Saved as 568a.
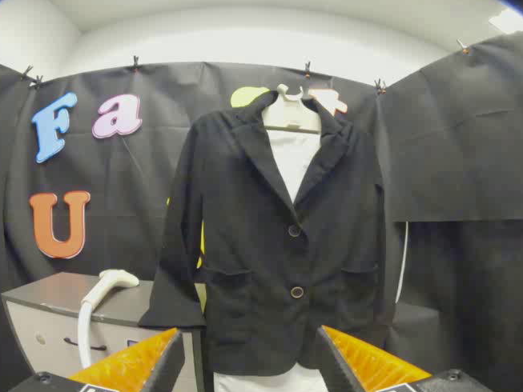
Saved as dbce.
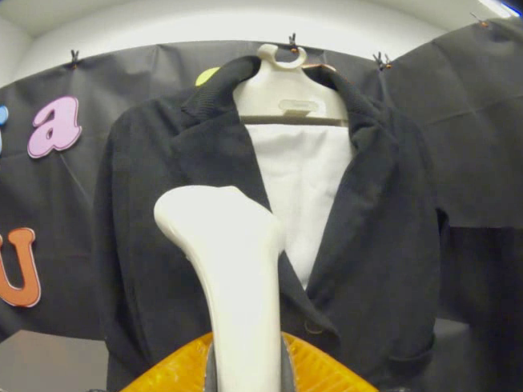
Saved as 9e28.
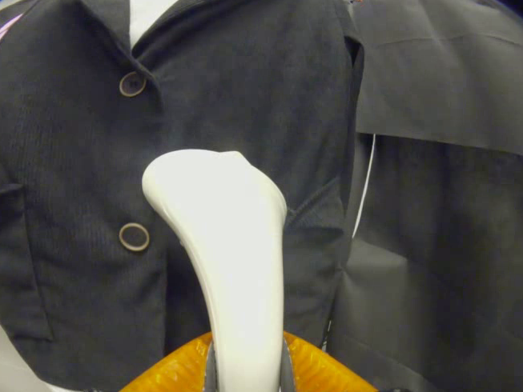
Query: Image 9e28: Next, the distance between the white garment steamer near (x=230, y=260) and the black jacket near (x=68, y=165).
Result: About 13.9 centimetres apart.
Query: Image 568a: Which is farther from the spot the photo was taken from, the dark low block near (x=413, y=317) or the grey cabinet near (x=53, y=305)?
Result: Farther: the dark low block
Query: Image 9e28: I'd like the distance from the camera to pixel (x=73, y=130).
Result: 14.1 centimetres, roughly.
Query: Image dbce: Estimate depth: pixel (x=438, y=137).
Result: Somewhere near 66.8 centimetres.
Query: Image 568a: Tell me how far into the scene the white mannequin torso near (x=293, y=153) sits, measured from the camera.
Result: Approximately 51.4 centimetres.
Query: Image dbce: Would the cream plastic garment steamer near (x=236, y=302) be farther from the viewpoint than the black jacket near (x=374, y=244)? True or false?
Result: false
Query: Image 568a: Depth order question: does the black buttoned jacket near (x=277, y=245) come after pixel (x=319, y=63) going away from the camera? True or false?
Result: false
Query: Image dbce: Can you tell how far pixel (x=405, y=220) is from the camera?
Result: Pixel (x=405, y=220) sits about 25.7 centimetres away.
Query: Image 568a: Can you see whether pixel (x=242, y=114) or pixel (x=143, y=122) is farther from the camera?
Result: pixel (x=143, y=122)
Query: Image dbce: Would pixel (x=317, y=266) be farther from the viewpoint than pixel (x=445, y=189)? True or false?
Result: false
